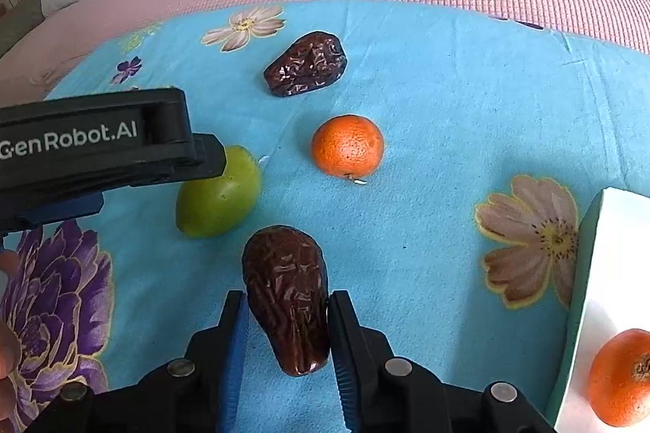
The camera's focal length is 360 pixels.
Horizontal direction for moving the orange at (x=348, y=145) to the green fruit at (x=213, y=205)? (left/right) Left.
Which way in the image, up or down, should the robot move the orange at (x=348, y=145) to put it at the dark wrinkled date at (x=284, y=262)? Down.
As the camera sees it, how much left or right, up or down, and forward or back does the dark wrinkled date at (x=284, y=262) need to travel to get to the green fruit at (x=213, y=205)? 3.4 cm to the left; 2.0 cm up; 5.1 cm forward.
Assess: is the orange at (x=348, y=145) too wide for a finger spread of 2 cm? Yep.
